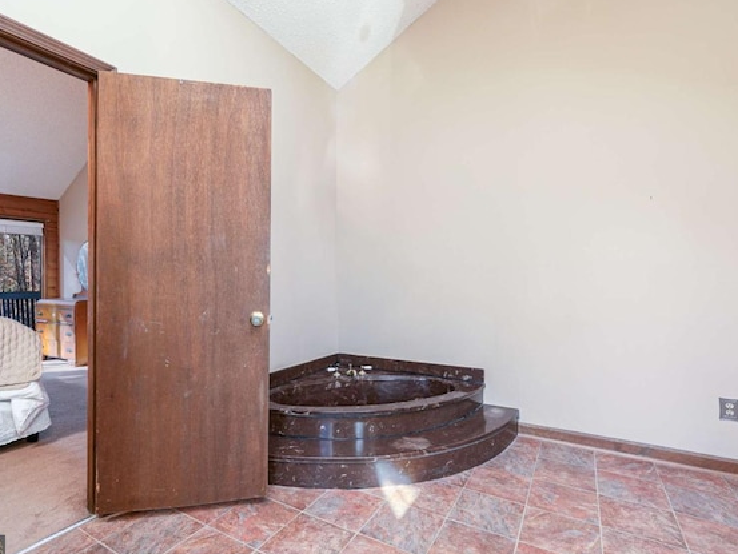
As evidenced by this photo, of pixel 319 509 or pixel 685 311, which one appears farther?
pixel 685 311

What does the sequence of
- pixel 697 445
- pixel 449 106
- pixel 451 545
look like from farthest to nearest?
1. pixel 449 106
2. pixel 697 445
3. pixel 451 545

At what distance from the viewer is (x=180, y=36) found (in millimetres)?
2230

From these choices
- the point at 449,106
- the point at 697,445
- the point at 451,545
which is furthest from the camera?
the point at 449,106

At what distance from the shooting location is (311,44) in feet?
10.2

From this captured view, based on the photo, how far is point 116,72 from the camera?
1.81 meters

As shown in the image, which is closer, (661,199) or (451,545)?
(451,545)

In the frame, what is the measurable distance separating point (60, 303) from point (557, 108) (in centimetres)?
554

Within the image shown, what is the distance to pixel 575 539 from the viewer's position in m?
1.77

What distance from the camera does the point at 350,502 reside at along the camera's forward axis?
6.61 ft

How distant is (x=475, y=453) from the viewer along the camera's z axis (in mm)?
2432

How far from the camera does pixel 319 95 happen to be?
3.43m

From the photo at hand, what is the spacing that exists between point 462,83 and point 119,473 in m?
3.20

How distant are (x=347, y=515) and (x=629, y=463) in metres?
1.72

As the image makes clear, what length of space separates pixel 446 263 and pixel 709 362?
1.63 meters

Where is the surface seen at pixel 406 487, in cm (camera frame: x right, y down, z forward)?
(19, 109, 216)

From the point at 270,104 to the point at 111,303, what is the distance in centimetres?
117

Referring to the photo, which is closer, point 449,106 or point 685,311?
point 685,311

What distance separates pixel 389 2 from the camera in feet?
9.89

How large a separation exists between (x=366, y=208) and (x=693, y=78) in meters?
2.21

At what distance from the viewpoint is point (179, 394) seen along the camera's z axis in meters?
1.86

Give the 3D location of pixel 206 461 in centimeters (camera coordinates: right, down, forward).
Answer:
(-76, 86, 190)

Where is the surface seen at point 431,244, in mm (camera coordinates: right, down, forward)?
(475, -247, 3247)
